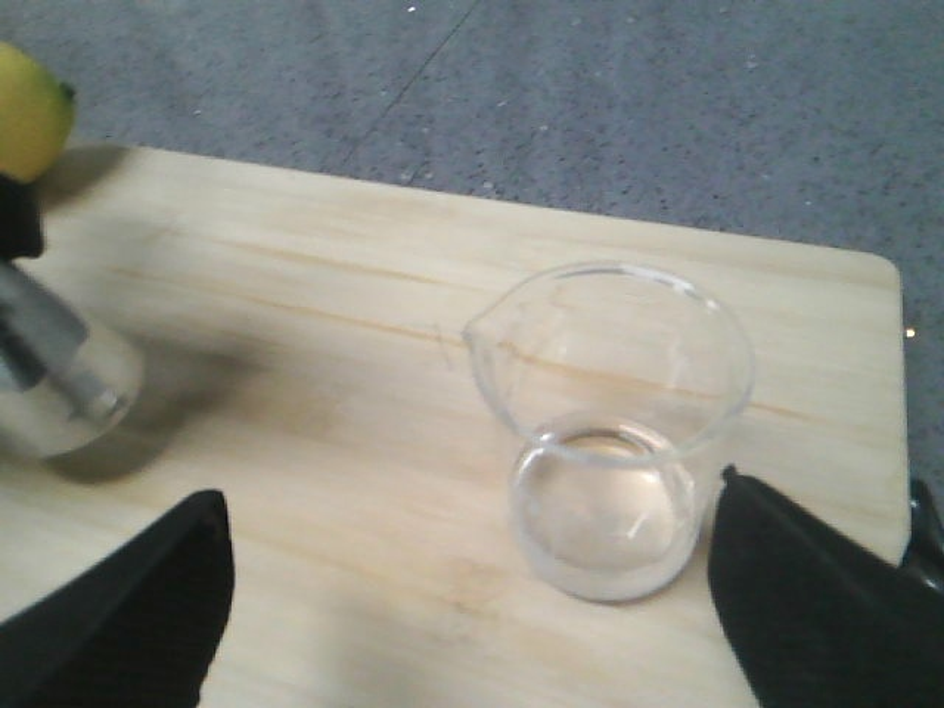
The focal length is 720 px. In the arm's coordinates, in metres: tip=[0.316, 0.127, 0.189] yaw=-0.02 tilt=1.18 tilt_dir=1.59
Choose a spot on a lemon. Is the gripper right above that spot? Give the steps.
Lemon: at (37, 106)
Spot straight below the gripper: (507, 663)
Error right in the image ≈ -0.155 m
Error up in the image ≈ 0.189 m
Image right, in the arm's axes = (cos(yaw), sin(yaw)) = (cos(-0.02), sin(-0.02)) = (1.000, -0.020)
Image up, in the arm's axes = (-sin(yaw), cos(yaw)) = (0.020, 1.000)
Move = error right × image right + error up × image up = -0.155 × (1.000, -0.020) + 0.189 × (0.020, 1.000) = (-0.151, 0.192) m
Goal = tip + move = (0.316, 0.127) + (-0.151, 0.192) = (0.165, 0.319) m
Distance to move = √((-0.151)² + 0.192²) = 0.244 m
Lined up (within 0.02 m)? 0.244 ≥ 0.02, so no
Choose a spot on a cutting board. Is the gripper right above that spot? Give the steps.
Cutting board: at (297, 306)
Spot straight below the gripper: (507, 663)
Error right in the image ≈ -0.061 m
Error up in the image ≈ 0.115 m
Image right, in the arm's axes = (cos(yaw), sin(yaw)) = (cos(-0.02), sin(-0.02)) = (1.000, -0.020)
Image up, in the arm's axes = (-sin(yaw), cos(yaw)) = (0.020, 1.000)
Move = error right × image right + error up × image up = -0.061 × (1.000, -0.020) + 0.115 × (0.020, 1.000) = (-0.059, 0.116) m
Goal = tip + move = (0.316, 0.127) + (-0.059, 0.116) = (0.257, 0.243) m
Distance to move = √((-0.059)² + 0.116²) = 0.130 m
Lined up (within 0.02 m)? 0.130 ≥ 0.02, so no
